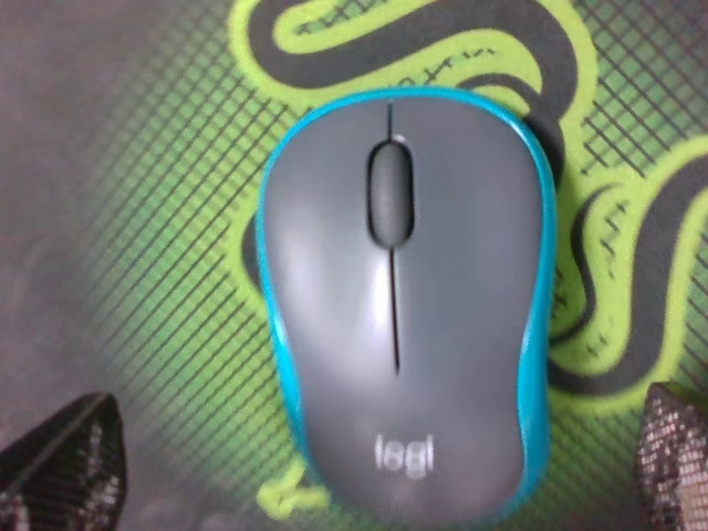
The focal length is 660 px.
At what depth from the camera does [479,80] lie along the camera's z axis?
0.442 ft

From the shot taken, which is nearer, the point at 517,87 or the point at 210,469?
the point at 517,87

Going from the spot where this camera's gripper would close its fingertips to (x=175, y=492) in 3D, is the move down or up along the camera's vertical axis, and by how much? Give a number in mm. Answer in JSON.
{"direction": "down", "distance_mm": 29}

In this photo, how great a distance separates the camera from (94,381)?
0.566 feet

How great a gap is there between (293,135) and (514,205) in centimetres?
4.4

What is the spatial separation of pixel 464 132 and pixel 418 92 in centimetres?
1.2

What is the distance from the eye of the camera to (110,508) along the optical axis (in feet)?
0.352

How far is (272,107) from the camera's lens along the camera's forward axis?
0.470 ft

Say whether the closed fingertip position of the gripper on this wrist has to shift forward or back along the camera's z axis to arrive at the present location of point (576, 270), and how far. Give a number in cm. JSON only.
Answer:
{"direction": "forward", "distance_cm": 2.6}

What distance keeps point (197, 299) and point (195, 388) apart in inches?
0.98

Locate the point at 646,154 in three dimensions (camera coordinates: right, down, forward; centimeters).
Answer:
(6.1, -2.4, 13.8)

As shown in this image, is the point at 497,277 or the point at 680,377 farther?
the point at 680,377

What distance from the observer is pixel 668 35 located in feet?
0.431

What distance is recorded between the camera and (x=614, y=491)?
16.0 centimetres

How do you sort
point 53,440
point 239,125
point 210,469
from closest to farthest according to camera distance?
point 53,440 → point 239,125 → point 210,469

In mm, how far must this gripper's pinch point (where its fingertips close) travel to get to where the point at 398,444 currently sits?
6

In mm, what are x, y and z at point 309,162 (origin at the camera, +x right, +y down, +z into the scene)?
(-8, -20, 125)

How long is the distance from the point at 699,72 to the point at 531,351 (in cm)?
6.6

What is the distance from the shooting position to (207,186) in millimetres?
151

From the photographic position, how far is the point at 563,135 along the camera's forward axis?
0.137 meters

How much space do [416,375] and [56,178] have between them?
97 mm

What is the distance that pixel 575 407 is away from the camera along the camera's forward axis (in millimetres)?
156

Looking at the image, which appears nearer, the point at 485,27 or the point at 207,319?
the point at 485,27

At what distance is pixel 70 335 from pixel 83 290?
0.53 inches

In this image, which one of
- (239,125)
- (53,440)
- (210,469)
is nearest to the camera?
(53,440)

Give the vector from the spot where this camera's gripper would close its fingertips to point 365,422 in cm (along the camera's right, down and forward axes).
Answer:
(-0.2, -0.2, 0.4)

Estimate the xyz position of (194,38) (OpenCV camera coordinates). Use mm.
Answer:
(-33, -49, 142)
